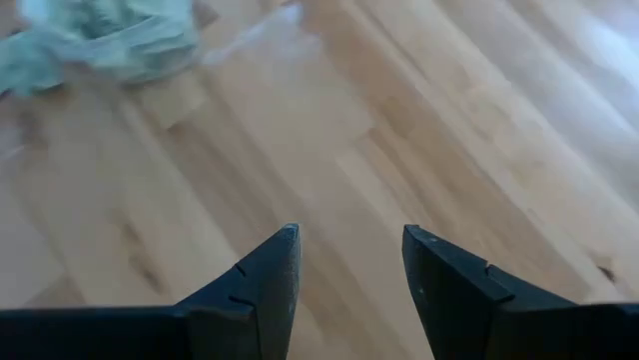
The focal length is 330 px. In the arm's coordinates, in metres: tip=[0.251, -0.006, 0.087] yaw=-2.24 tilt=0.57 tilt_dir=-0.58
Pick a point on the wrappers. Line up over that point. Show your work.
Wrappers: at (100, 40)
Going straight down, the gripper lands at: (349, 242)
Gap right in the picture ≈ -0.155 m
Gap up in the picture ≈ 0.121 m
Picture right, in the arm's axes = (cos(yaw), sin(yaw)) = (cos(-2.24), sin(-2.24)) = (-0.620, -0.784)
Picture up, in the arm's axes = (-sin(yaw), cos(yaw)) = (0.784, -0.620)
Move = gap right · picture right + gap up · picture up = -0.155 · (-0.620, -0.784) + 0.121 · (0.784, -0.620) = (0.191, 0.046) m
Target = tip + move = (0.251, -0.006) + (0.191, 0.046) = (0.442, 0.040) m
Distance to move = √(0.191² + 0.046²) = 0.196 m
Already lined up (within 0.02 m)? 0.196 ≥ 0.02, so no
